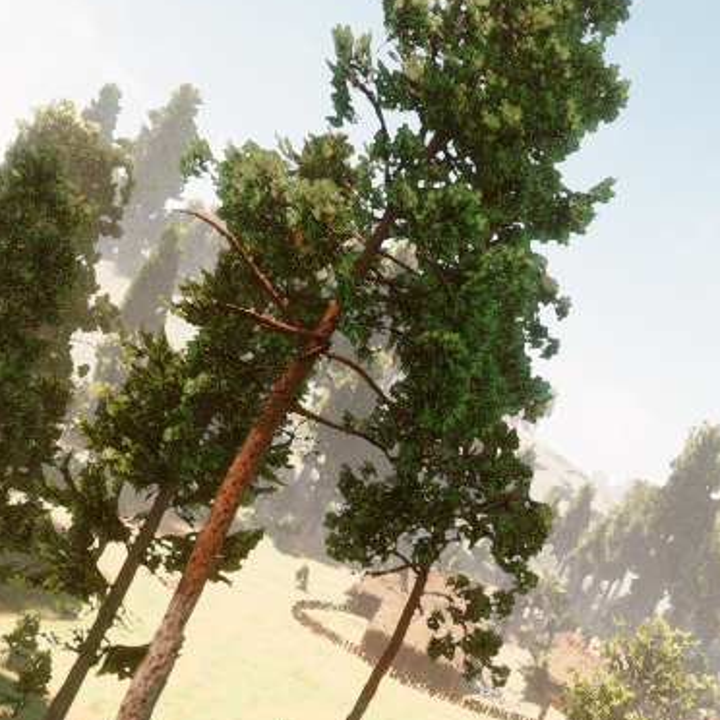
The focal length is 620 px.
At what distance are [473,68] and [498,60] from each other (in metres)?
5.17

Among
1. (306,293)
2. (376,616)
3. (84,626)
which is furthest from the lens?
(376,616)

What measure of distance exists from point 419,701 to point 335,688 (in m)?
9.75

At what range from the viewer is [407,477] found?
86.4 feet

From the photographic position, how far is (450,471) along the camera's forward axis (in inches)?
1071

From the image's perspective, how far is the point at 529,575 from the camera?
2415cm

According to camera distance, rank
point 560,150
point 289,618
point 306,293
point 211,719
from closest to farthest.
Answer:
point 560,150
point 306,293
point 211,719
point 289,618

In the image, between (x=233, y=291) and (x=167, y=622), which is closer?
(x=167, y=622)

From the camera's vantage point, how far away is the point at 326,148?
107 ft

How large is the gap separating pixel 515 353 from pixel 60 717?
88.0ft

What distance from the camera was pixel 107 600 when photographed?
3015 centimetres

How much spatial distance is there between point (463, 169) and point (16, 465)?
28123 mm

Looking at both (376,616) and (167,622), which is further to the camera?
(376,616)

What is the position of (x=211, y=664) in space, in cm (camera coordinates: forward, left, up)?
(4941, 1153, -2461)

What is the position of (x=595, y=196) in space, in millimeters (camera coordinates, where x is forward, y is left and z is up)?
(19542, -7604, 5130)

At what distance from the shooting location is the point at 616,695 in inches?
1776

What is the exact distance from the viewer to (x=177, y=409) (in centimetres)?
2826

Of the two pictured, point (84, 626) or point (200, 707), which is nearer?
point (200, 707)

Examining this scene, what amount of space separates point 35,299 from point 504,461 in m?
20.6

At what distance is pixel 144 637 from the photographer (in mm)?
51004

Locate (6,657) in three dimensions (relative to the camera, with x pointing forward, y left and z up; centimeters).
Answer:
(4086, 2171, -1892)

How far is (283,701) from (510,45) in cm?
4633

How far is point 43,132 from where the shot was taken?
63.5m
